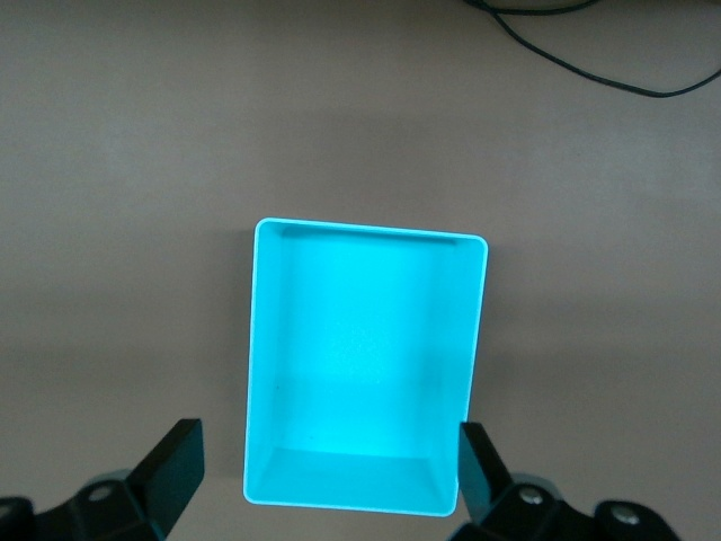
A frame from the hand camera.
Which is farther from the spot the photo was taken from, pixel [179, 301] or pixel [141, 490]?
pixel [179, 301]
How far off is pixel [323, 432] from whoever took this picture? Answer in millimeters.
537 millimetres
From the camera, how far is pixel [623, 354]? Answer in millimeters.
520 millimetres
Give the depth of pixel [215, 109] relative to the camera. Answer in millimeters.
484 millimetres
What is the depth value of pixel [684, 103]? Answer in millimeters.
483 millimetres
Camera-to-pixel [247, 183] range? Answer in millimeters.
495 millimetres
